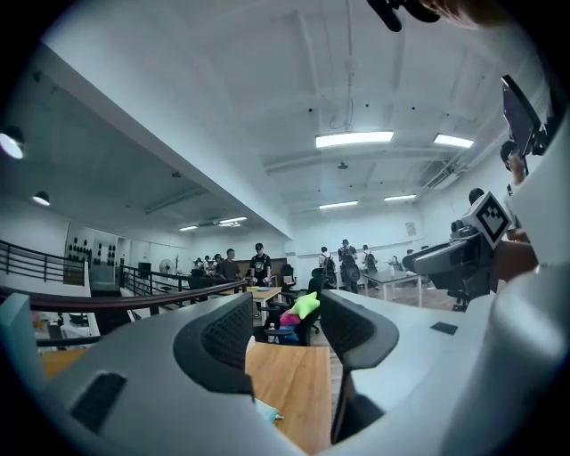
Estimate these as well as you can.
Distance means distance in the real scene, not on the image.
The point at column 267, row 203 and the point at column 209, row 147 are 6 feet apart.
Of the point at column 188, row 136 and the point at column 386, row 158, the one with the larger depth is the point at column 386, row 158.
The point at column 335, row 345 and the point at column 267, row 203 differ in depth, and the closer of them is the point at column 335, row 345.
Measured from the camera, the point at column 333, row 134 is 5 feet away.
